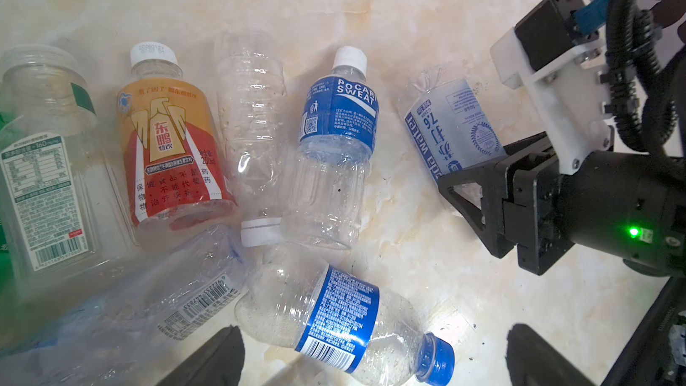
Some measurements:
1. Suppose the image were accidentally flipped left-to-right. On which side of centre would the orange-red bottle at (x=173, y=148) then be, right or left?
right
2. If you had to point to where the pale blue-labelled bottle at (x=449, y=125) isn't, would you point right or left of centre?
left
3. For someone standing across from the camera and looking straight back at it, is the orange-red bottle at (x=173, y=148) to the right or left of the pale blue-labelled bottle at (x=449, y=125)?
right
